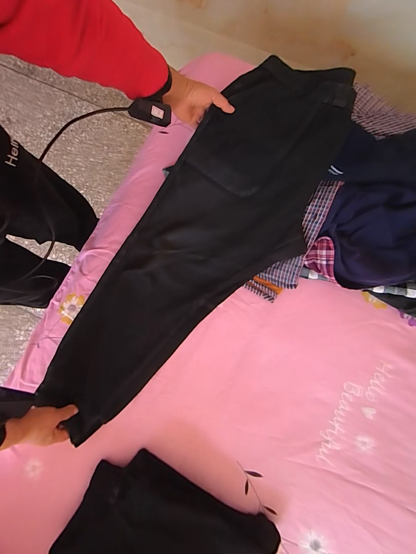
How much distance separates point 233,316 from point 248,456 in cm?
27.0

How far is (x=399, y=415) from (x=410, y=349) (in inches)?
5.25

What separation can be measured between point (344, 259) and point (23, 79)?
1.64m

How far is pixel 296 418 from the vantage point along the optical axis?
0.61 metres

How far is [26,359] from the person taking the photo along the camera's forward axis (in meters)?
0.66

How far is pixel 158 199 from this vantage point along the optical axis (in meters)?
0.58

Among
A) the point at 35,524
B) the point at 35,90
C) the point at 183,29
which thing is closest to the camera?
the point at 35,524

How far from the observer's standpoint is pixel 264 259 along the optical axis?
57.7 centimetres

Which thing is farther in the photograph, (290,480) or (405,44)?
(405,44)

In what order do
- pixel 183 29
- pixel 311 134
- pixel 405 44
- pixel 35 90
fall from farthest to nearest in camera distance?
pixel 35 90, pixel 183 29, pixel 405 44, pixel 311 134

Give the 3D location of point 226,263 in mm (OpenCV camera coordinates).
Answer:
(41, -38, 588)

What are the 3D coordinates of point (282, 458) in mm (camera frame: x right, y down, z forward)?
(147, 349, 598)

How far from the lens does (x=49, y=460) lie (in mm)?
604

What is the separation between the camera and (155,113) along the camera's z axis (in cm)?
39.5

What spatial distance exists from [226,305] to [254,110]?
1.386ft

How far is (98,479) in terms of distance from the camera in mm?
576

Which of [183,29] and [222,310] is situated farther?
[183,29]

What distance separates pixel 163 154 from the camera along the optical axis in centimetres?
64.0

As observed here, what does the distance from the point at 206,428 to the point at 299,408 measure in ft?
0.65

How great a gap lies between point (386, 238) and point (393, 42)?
0.68m

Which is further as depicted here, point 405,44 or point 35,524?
point 405,44

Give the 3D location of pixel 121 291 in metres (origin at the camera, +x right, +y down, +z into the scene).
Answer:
(-0.198, 0.023, 0.608)

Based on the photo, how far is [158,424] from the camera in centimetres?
60.7
